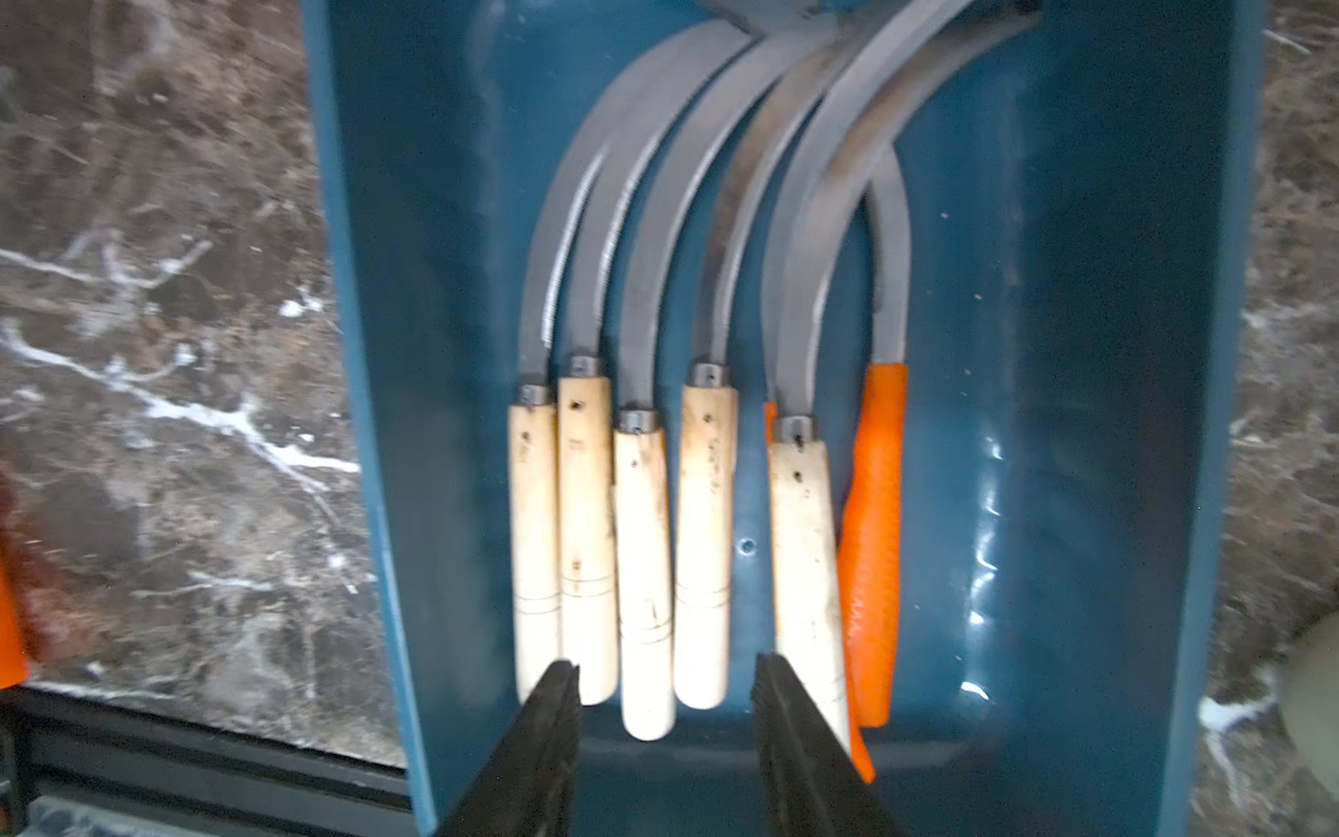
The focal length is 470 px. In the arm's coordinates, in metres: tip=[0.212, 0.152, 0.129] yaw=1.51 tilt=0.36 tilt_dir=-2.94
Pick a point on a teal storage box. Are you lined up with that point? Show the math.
Teal storage box: at (1086, 364)
Where the gripper would land: (693, 524)
Gap right in the image ~ 0.135 m
Gap up in the image ~ 0.061 m
Image right, in the arm's axes = (cos(yaw), sin(yaw)) = (cos(1.51), sin(1.51)) = (0.061, 0.998)
Image up, in the arm's axes = (-sin(yaw), cos(yaw)) = (-0.998, 0.061)
Move = gap right * image right + gap up * image up = 0.135 * (0.061, 0.998) + 0.061 * (-0.998, 0.061) = (-0.053, 0.138) m
Goal = tip + move = (0.212, 0.152) + (-0.053, 0.138) = (0.159, 0.290) m
Distance to move = sqrt((-0.053)**2 + 0.138**2) = 0.148 m
Lined up (within 0.02 m)? 0.148 >= 0.02, so no
